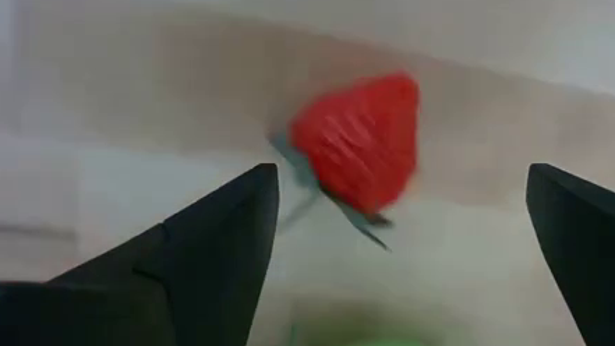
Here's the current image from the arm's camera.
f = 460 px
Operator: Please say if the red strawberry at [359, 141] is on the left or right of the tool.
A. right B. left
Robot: B
